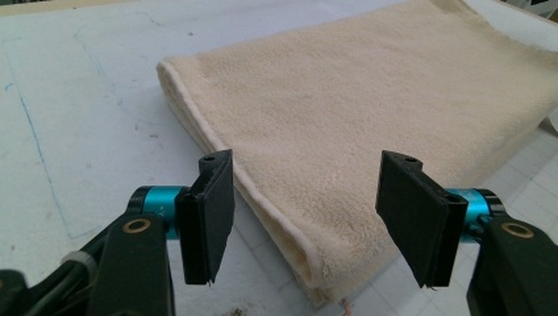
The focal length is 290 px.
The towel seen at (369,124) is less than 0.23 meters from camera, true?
yep
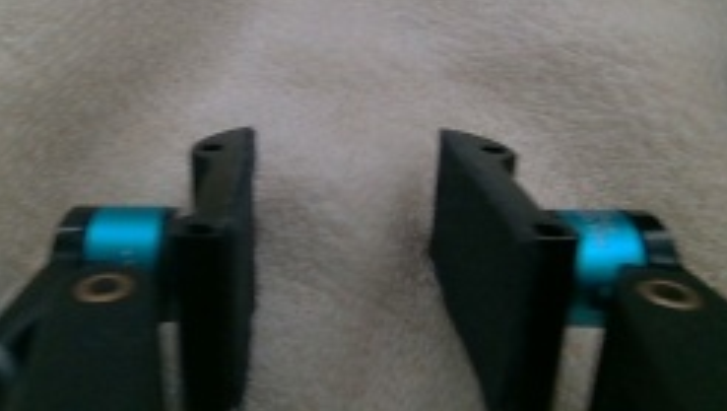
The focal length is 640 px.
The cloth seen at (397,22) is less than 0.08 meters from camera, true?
nope
